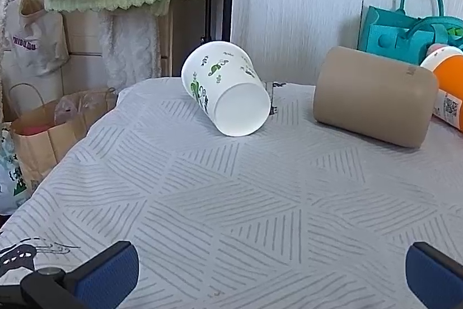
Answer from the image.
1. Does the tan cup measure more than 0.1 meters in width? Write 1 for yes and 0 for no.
0
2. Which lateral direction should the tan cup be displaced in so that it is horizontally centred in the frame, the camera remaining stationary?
left
